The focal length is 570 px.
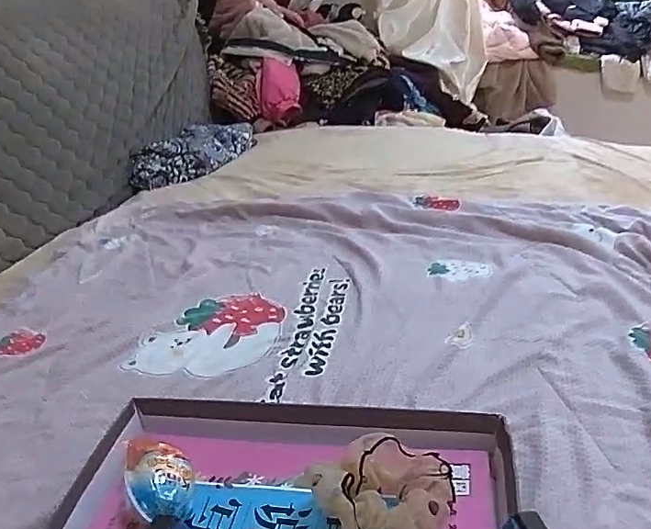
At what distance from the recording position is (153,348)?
56.0cm

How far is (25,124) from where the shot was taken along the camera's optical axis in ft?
3.272

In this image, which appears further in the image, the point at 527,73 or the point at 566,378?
the point at 527,73

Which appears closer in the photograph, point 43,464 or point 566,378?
point 43,464

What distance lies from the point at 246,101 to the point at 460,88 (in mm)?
948

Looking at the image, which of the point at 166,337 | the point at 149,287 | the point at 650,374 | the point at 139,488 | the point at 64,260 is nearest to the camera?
the point at 139,488

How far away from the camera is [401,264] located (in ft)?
2.257

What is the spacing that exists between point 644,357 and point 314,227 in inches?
19.74

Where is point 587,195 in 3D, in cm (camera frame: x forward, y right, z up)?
(98.1, 48.6, 14.7)

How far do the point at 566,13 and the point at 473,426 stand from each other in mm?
2784

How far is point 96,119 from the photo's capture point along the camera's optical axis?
1212mm

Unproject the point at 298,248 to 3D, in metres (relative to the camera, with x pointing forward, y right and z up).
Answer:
(0.765, -0.036, 0.022)

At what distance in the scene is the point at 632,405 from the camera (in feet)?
1.361

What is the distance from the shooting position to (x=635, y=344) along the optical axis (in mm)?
484

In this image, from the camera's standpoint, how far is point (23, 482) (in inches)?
15.26

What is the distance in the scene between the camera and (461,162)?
1230mm

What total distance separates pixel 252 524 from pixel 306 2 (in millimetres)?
2418

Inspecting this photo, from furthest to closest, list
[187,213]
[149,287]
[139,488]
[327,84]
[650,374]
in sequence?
[327,84]
[187,213]
[149,287]
[650,374]
[139,488]

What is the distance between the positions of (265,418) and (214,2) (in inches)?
70.26

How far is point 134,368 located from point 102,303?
172 mm

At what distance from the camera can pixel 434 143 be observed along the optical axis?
55.32 inches

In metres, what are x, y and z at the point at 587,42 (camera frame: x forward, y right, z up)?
(2.403, 1.234, 1.141)

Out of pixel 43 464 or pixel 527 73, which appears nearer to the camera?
pixel 43 464
